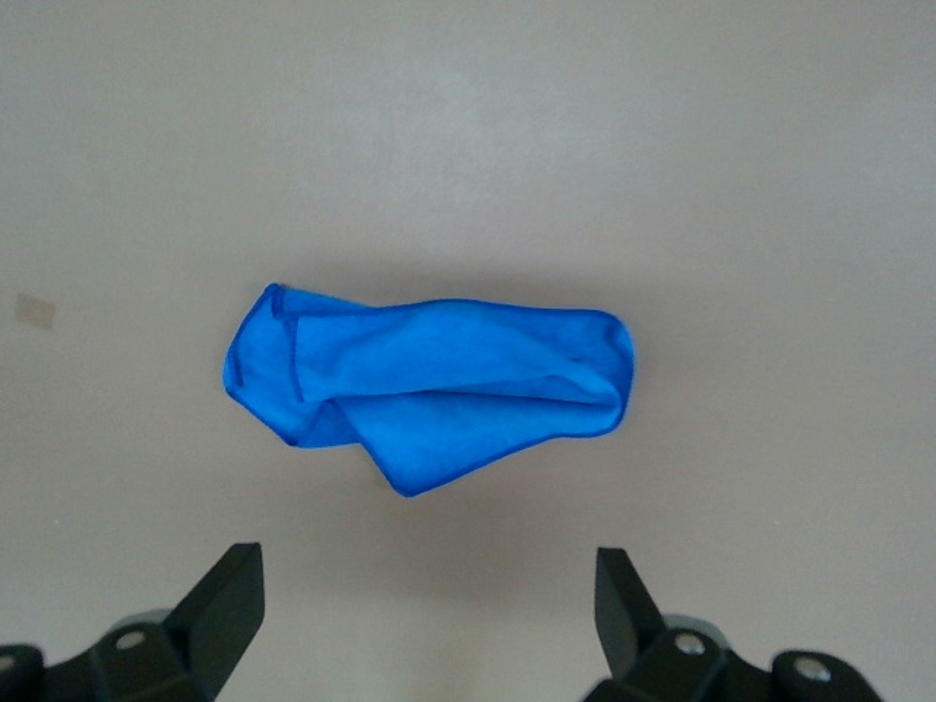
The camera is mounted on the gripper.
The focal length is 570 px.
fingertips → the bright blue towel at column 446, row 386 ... 29.9 centimeters
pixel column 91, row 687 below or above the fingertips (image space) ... below
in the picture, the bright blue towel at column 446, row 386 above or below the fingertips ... above
